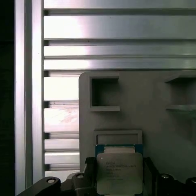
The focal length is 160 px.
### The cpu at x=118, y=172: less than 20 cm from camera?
yep

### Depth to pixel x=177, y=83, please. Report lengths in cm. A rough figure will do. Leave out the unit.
20

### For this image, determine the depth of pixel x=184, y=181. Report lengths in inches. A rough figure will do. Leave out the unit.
8

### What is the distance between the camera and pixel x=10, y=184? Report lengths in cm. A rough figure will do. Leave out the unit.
106

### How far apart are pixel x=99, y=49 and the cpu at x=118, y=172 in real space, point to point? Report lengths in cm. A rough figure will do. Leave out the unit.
15

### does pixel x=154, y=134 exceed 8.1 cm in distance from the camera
yep

